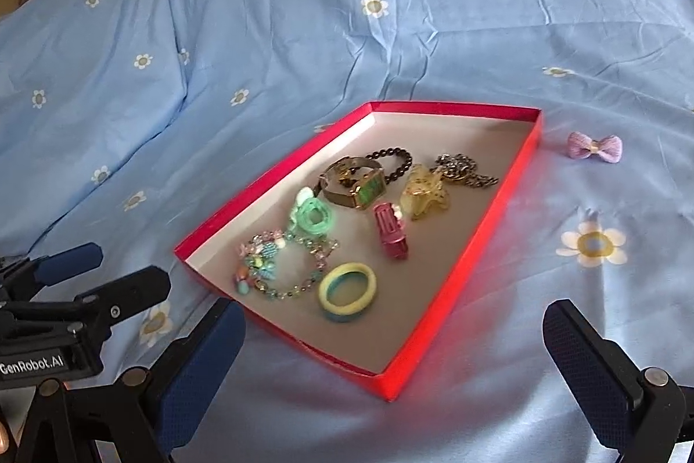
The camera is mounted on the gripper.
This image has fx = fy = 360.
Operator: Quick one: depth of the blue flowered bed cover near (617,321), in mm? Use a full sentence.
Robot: The blue flowered bed cover near (617,321) appears at a camera distance of 148 mm.
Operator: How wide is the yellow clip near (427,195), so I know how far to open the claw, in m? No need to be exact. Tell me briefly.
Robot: The width of the yellow clip near (427,195) is 0.03 m.
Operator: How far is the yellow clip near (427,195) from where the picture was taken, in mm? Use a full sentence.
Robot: The estimated depth of the yellow clip near (427,195) from the camera is 261 mm.
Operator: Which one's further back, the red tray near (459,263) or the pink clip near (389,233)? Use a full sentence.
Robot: Comparing how far the red tray near (459,263) and the pink clip near (389,233) are from the camera, the farther is the pink clip.
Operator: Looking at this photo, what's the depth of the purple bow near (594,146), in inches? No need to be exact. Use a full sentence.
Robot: The purple bow near (594,146) has a depth from the camera of 10 in.
